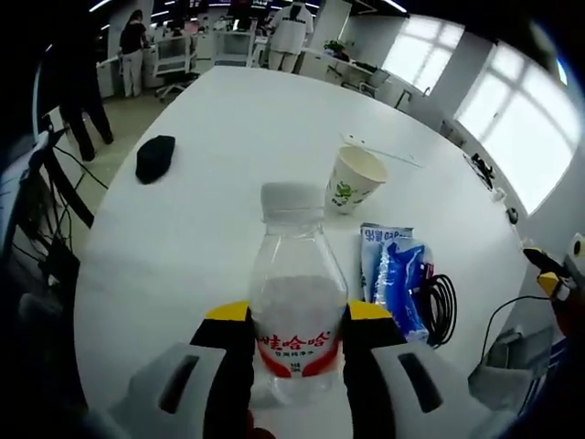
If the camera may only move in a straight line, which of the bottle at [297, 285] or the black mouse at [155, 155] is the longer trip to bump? the black mouse
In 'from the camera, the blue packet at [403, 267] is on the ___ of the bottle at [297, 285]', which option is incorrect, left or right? left
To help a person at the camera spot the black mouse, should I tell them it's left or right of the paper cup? left
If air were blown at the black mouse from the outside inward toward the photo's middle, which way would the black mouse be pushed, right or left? right
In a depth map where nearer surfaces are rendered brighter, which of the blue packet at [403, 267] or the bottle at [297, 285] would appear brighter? the bottle
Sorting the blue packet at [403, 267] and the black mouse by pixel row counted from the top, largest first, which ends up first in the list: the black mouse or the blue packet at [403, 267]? the blue packet
